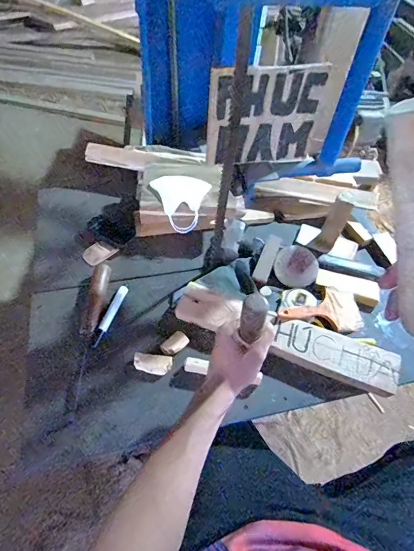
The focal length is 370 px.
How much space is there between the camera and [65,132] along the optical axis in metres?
2.373

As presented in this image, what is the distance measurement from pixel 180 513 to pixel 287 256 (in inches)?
20.31

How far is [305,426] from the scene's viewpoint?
1.310 metres

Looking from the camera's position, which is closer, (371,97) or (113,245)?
(113,245)

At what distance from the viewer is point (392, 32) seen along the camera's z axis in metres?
1.676

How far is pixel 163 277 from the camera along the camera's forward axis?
0.760 m

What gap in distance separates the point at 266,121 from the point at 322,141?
0.375ft

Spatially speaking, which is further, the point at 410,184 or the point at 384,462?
the point at 384,462

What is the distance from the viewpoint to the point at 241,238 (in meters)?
0.801

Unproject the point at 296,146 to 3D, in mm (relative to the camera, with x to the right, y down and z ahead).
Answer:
(150, -217, 613)

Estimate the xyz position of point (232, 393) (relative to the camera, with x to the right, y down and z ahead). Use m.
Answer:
(0.033, 0.152, 0.471)

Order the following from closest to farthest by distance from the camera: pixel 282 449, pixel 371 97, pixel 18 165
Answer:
pixel 282 449
pixel 371 97
pixel 18 165

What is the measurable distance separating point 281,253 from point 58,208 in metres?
0.532

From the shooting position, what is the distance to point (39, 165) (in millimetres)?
2217

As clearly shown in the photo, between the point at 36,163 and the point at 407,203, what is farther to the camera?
the point at 36,163

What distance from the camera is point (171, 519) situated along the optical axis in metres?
0.392

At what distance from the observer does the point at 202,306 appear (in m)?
0.667

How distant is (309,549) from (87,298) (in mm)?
522

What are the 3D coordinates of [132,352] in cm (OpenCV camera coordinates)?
(-13.0, 13.5, 63.6)

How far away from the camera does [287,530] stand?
1.584 feet

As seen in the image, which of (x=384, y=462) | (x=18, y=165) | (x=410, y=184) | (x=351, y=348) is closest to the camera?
(x=410, y=184)

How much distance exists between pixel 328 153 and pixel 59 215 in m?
0.590

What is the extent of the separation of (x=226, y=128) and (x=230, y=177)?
8.3cm
